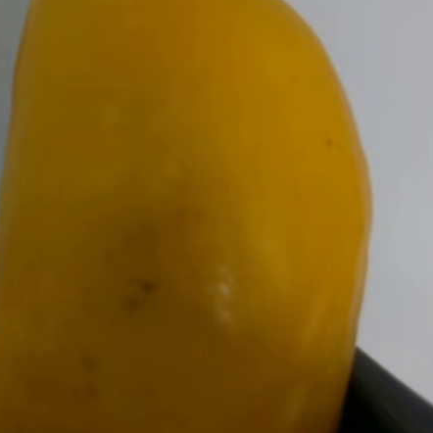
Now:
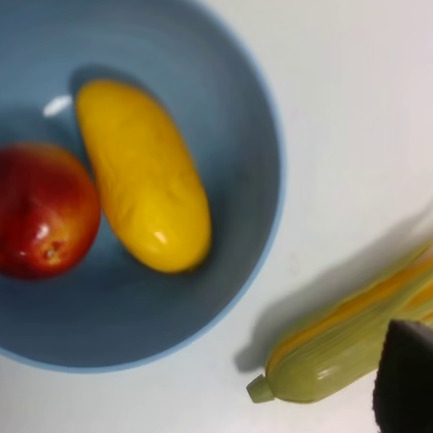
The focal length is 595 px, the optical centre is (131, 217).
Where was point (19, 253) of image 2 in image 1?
out of view
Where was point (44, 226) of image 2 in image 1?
out of view
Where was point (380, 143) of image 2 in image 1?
[388, 283]
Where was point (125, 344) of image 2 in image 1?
out of view
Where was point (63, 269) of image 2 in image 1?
out of view
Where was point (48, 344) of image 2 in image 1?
out of view
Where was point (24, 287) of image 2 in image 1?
out of view
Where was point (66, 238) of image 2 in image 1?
out of view
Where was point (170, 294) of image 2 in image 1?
out of view
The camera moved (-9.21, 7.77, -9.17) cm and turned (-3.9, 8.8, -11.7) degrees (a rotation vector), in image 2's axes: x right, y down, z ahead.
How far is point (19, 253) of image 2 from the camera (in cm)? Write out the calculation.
Match in image 1: out of view, so can't triangulate
Estimated depth ≈ 31.7 cm
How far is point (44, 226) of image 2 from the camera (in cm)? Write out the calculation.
Match in image 1: out of view, so can't triangulate
Estimated depth ≈ 31.0 cm
